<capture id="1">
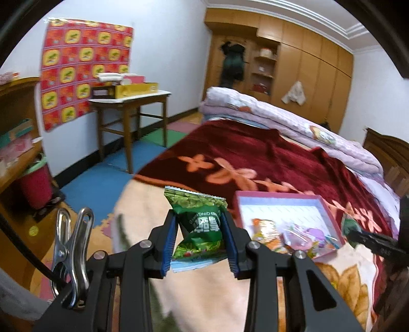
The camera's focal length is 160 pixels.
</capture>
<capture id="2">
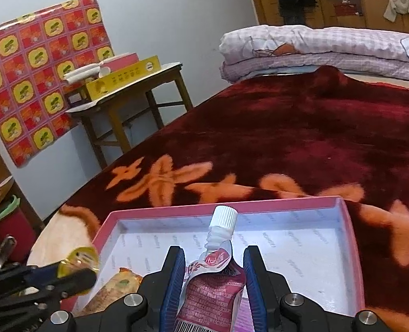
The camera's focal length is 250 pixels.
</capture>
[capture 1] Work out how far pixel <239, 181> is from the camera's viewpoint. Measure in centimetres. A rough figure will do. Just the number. 39
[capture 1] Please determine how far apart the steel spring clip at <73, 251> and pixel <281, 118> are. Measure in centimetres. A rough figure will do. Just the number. 122
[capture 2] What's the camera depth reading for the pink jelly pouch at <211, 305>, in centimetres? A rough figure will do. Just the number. 10
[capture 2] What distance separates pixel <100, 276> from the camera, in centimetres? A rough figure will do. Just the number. 26
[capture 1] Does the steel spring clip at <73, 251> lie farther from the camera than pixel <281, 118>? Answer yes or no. no
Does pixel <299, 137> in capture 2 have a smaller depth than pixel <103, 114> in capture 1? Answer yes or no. yes
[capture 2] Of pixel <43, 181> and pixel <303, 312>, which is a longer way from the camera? pixel <43, 181>
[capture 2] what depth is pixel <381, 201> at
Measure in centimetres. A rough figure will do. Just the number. 23
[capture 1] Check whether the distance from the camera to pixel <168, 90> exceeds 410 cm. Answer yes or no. no
